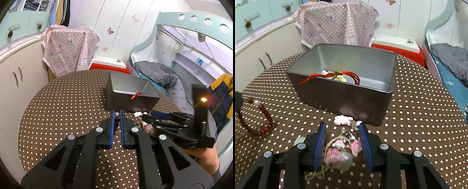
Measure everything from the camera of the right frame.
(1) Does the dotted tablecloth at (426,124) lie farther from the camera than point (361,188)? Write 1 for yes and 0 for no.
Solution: 1
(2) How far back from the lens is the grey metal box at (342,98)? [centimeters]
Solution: 13.6 centimeters.
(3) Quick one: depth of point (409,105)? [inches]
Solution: 7.0 inches.
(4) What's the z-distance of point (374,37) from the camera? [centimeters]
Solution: 123.4 centimeters.
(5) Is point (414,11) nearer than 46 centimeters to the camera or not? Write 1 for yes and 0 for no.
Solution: 0
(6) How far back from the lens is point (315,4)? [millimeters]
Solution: 788 millimeters.
